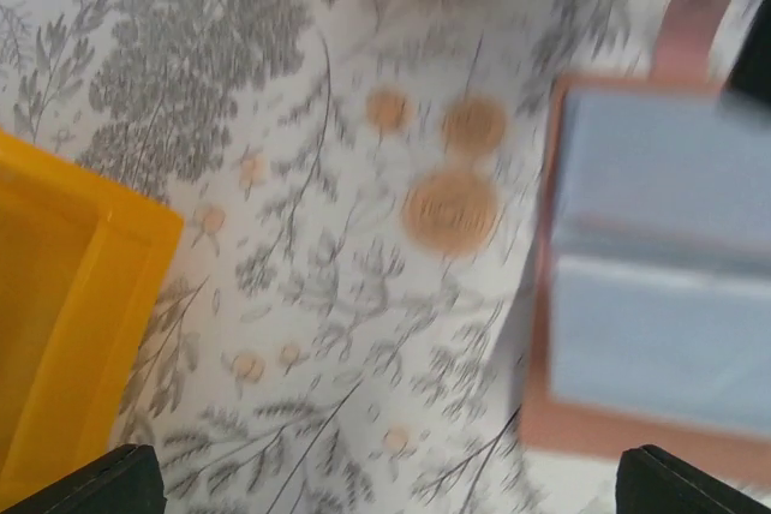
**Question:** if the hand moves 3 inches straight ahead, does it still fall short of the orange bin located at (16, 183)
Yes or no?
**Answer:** yes

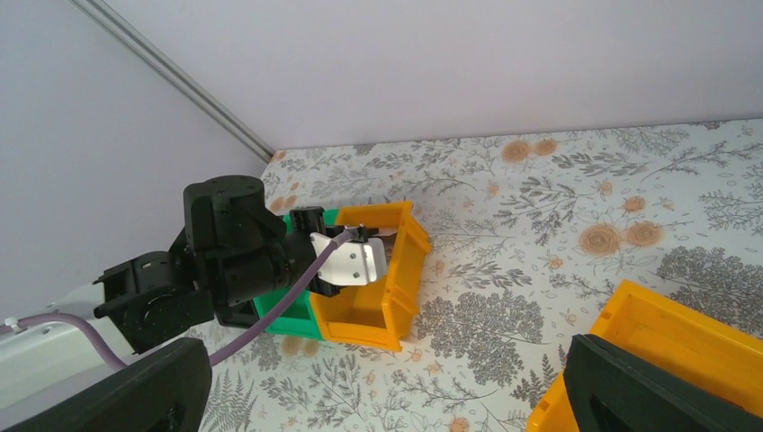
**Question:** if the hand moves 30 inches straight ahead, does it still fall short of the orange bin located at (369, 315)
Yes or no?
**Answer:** no

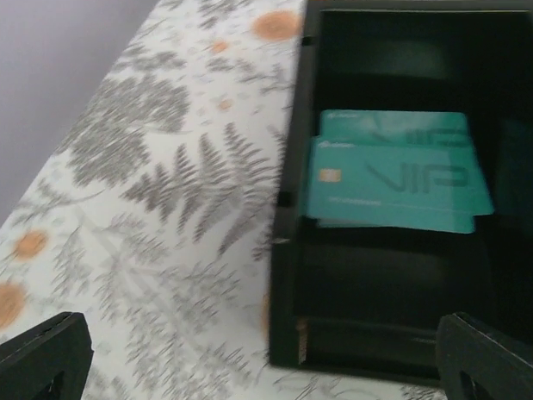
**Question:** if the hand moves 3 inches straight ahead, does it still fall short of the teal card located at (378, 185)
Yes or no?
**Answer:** yes

